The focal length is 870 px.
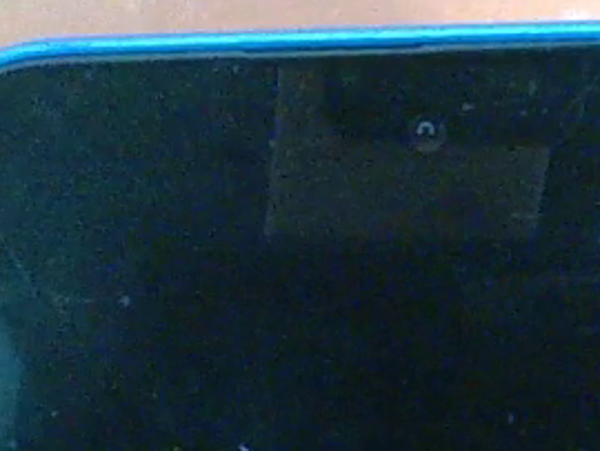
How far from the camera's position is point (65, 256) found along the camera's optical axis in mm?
80

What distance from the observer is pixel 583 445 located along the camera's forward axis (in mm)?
78

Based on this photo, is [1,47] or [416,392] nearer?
[416,392]

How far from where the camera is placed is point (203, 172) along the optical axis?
7.8 cm

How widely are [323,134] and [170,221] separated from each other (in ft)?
0.05

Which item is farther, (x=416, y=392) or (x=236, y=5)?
(x=236, y=5)

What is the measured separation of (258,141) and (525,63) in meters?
0.02

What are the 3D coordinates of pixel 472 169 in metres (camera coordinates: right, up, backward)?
(0.015, 0.005, -0.075)

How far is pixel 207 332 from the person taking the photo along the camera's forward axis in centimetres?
8.0

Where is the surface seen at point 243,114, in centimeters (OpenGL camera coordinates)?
(-0.5, 0.9, -7.7)

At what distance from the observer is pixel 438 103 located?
0.07 meters

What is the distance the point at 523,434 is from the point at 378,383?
1.4cm

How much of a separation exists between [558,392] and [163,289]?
0.04 m

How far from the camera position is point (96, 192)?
7.9 centimetres

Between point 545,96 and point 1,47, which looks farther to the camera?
point 1,47

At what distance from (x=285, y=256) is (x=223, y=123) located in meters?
0.01

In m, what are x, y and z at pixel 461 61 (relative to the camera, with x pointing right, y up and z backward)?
(0.014, 0.014, -0.074)

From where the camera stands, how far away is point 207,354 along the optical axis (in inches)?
3.17

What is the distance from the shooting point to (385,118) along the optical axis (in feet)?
0.25

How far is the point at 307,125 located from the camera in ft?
0.25

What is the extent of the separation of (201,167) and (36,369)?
0.03m
